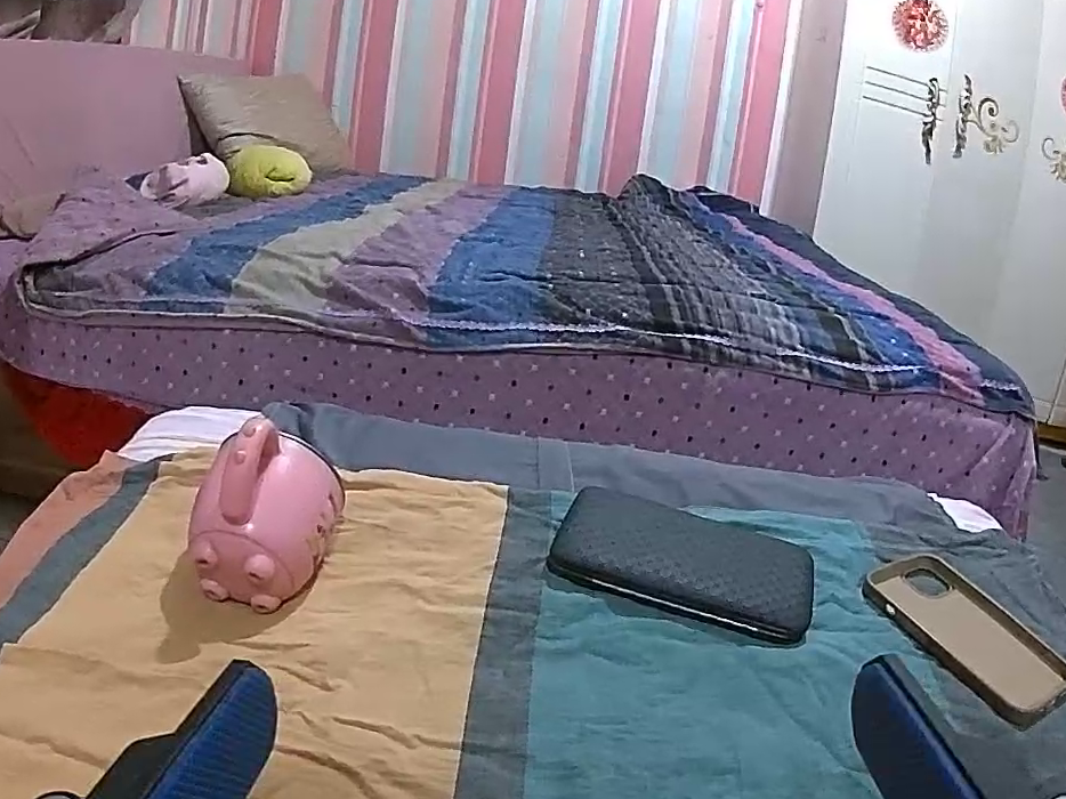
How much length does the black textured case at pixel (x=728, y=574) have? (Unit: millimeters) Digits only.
153
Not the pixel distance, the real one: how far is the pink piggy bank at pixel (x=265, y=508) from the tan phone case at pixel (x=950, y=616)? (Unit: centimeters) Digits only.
40.2
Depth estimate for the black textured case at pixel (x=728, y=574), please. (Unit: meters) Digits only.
0.394
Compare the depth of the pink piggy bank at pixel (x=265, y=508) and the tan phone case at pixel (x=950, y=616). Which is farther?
tan phone case
